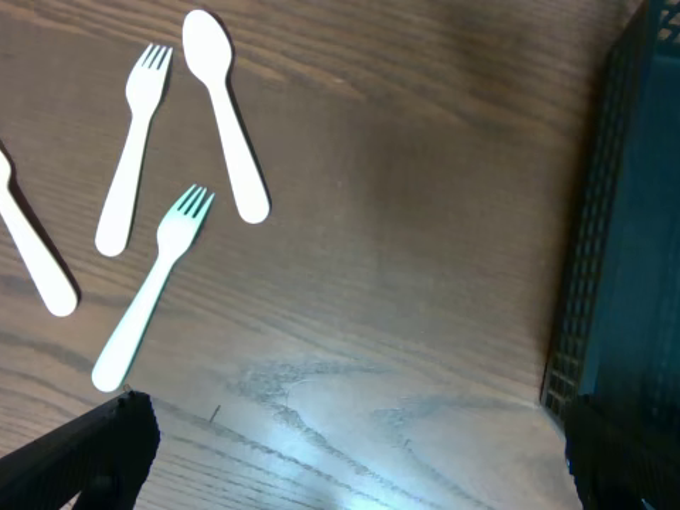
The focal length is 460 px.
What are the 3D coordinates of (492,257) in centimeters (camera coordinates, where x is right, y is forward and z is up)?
(10.6, 31.7, -0.2)

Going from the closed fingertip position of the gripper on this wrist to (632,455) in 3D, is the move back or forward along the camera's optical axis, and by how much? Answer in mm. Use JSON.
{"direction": "back", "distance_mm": 24}

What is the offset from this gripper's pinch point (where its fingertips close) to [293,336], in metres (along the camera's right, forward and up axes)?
(-0.034, 0.229, -0.023)

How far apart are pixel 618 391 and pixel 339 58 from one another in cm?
30.2

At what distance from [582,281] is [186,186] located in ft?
0.905

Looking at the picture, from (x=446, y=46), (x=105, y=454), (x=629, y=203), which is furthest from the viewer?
(x=446, y=46)

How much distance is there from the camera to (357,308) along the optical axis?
1.055 ft

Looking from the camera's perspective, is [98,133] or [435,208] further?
[98,133]

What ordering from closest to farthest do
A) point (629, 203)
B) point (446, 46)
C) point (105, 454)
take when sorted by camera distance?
point (105, 454)
point (629, 203)
point (446, 46)

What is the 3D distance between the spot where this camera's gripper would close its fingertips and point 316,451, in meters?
0.245

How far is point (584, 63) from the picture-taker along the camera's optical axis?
32.2 cm

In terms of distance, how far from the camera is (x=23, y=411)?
335mm

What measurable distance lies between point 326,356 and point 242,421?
0.243 feet

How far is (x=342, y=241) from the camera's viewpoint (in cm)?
32.6

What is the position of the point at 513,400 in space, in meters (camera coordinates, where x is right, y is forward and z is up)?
(0.118, 0.309, -0.099)

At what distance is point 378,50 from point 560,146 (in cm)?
14.7

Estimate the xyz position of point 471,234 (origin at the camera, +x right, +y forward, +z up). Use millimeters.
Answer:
(92, 319, 14)

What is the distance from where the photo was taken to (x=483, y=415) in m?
0.310

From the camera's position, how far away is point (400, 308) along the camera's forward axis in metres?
0.319

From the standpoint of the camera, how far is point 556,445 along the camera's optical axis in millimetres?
304

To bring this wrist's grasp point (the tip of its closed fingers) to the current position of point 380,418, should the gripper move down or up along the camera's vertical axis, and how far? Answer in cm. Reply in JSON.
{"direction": "down", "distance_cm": 7.9}

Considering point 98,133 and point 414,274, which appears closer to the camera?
point 414,274

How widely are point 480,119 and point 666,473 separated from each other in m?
0.295

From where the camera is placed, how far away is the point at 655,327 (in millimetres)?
300

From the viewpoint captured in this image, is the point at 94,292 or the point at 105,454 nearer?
the point at 105,454

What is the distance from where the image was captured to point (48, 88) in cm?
35.2

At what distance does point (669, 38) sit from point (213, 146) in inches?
12.64
